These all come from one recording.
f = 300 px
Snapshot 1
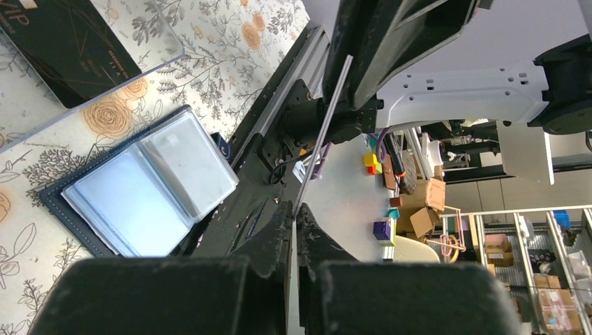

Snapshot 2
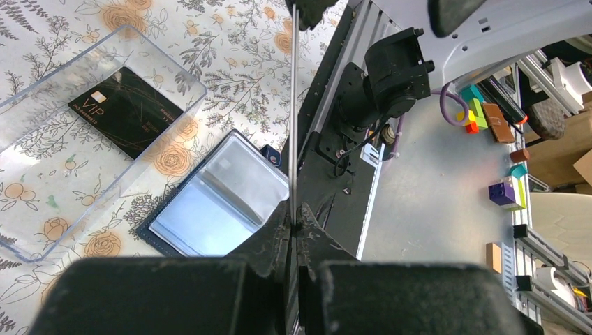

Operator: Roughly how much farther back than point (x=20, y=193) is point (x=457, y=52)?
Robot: Depth difference is 8.3cm.
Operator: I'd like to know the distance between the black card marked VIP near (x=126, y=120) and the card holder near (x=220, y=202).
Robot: It's about 12.7cm.
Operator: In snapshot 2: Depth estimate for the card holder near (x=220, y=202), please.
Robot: Around 32.5cm.
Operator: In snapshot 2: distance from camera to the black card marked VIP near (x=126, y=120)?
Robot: It's about 30.2cm away.
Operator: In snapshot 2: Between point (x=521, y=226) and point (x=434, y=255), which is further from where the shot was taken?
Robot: That would be point (x=521, y=226).
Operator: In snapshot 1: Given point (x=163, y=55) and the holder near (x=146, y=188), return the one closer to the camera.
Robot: Going with the holder near (x=146, y=188).
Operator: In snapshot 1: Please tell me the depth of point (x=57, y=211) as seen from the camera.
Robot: The camera is 21.0cm from point (x=57, y=211).
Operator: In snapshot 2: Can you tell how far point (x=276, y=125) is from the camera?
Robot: Somewhere near 40.6cm.
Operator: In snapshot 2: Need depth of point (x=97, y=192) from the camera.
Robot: That's 27.6cm.
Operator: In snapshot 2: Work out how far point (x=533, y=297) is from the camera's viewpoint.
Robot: Looks like 57.5cm.
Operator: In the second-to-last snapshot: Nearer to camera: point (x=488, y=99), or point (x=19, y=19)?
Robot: Point (x=19, y=19), I think.
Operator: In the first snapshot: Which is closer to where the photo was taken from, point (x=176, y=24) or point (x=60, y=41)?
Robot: It's point (x=60, y=41).
